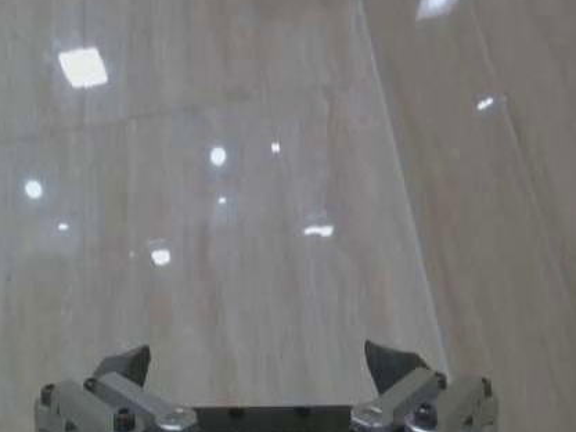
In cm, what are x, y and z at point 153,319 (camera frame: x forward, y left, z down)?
(53.2, 16.6, 9.6)

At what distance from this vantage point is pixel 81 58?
2.226ft

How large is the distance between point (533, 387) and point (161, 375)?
1.223ft

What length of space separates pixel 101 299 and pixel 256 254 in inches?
7.95

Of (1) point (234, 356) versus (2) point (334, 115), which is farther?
(2) point (334, 115)

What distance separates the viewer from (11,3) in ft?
2.33

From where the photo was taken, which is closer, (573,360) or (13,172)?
(573,360)

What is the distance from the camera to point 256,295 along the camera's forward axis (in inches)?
21.96

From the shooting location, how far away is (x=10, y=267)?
539 mm

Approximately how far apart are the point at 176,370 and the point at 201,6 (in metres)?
0.46

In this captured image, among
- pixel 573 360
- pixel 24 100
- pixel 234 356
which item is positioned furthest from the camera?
pixel 24 100

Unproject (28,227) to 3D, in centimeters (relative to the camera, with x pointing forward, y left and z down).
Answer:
(56.3, 34.9, 1.2)

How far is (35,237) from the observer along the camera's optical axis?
1.833ft

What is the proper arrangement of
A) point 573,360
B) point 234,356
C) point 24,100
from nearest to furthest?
1. point 573,360
2. point 234,356
3. point 24,100

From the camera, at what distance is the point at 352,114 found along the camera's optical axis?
682 millimetres

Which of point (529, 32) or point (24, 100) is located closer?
point (529, 32)

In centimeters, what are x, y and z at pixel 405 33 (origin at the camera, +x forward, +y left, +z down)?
(59.3, -15.1, -17.7)

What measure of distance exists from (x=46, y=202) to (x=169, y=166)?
173 mm

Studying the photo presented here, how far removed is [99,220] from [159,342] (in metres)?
0.16

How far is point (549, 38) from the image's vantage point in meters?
0.35

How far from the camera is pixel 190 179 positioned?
2.020ft

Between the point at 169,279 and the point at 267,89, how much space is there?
0.27 meters

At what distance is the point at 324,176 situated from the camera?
63.5 cm
